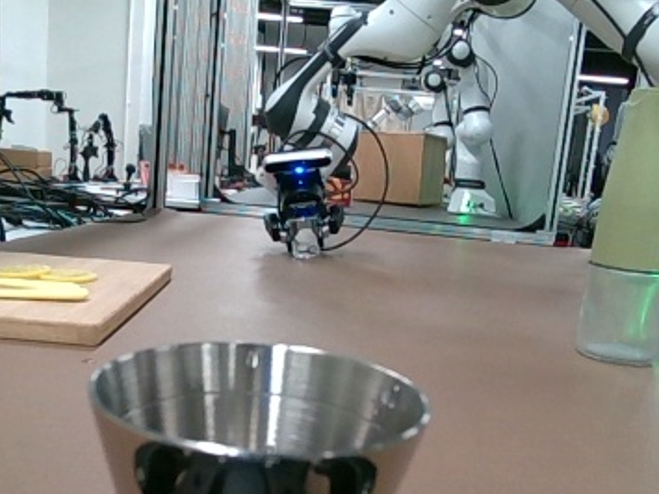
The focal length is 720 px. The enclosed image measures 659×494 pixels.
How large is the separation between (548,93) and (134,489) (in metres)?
2.828

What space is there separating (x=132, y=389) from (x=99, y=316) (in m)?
0.471

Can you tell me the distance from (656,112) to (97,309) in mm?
490

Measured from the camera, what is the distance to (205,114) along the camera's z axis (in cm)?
243.0

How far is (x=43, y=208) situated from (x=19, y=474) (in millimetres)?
1154

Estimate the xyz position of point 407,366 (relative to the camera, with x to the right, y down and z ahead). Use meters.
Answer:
(0.060, 0.094, 0.558)

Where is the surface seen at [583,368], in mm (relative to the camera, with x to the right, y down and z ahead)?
(212, 103, 609)

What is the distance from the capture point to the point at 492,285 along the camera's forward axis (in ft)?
3.476

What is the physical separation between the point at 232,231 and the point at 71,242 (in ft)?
1.480

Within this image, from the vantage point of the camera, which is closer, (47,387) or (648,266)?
(47,387)

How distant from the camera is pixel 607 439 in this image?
438 millimetres

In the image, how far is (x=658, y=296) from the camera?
634mm

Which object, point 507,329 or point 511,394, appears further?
point 507,329

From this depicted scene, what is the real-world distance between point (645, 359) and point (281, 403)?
0.600m

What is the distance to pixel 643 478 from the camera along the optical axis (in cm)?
38.2

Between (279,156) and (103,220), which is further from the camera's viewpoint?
(103,220)

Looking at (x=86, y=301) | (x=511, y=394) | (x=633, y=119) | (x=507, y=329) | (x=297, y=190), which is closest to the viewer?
(x=511, y=394)

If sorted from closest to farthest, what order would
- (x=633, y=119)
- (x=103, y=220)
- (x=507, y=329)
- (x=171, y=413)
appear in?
1. (x=171, y=413)
2. (x=633, y=119)
3. (x=507, y=329)
4. (x=103, y=220)

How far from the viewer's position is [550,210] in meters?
2.518

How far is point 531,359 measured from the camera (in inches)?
24.45

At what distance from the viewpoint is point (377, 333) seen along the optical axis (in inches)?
26.35

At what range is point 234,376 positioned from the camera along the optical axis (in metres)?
0.116

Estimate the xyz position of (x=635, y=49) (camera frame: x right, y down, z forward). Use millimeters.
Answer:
(438, -281, 1092)
